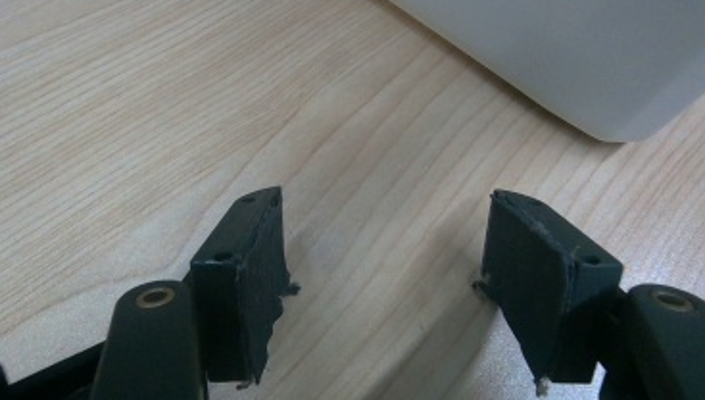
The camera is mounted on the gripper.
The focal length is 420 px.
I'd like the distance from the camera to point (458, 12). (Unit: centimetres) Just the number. 12.7
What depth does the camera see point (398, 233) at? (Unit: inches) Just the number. 4.4
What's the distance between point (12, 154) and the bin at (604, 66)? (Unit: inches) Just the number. 6.5
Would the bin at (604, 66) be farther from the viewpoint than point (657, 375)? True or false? true
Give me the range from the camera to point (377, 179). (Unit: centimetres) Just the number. 12.0
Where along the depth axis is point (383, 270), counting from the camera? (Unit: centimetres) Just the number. 10.8
